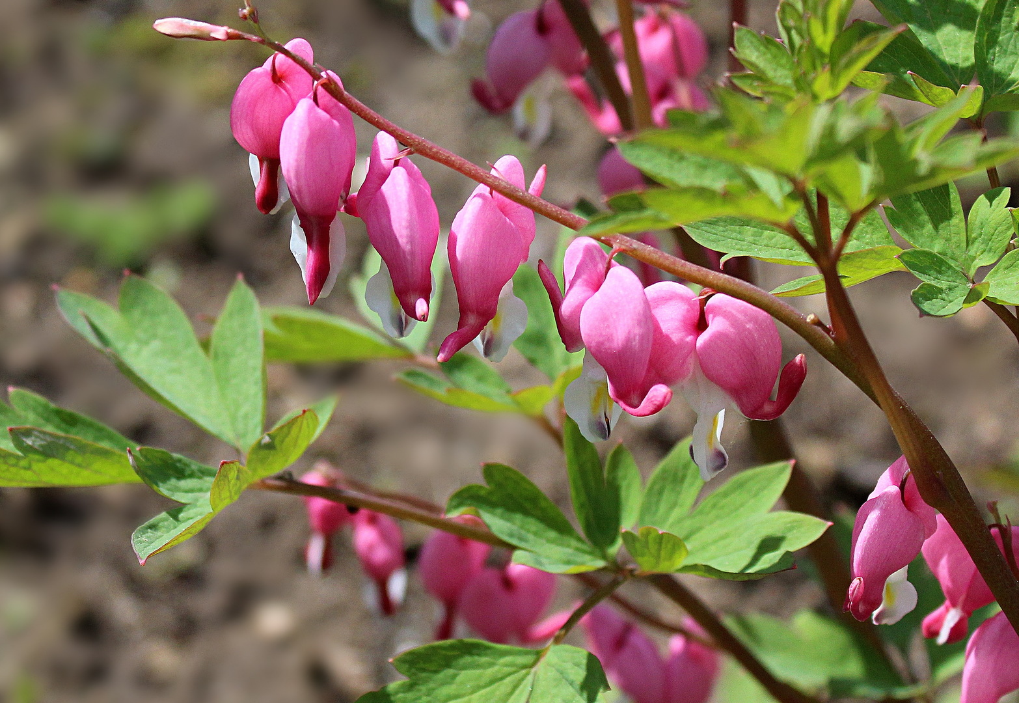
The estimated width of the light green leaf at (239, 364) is 0.7 centimetres.
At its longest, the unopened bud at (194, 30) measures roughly 1.0 centimetres.
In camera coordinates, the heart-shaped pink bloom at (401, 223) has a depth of 16.1 centimetres.
